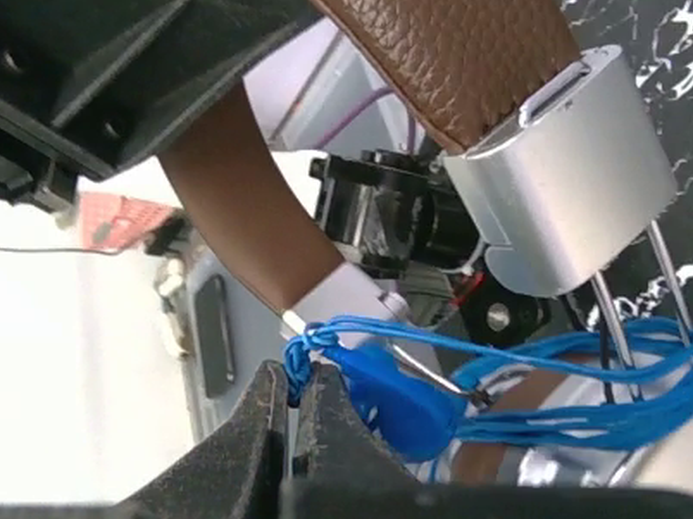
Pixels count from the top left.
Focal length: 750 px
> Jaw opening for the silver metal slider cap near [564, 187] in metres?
around 0.031 m
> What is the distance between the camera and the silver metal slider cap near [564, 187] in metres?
around 0.106 m
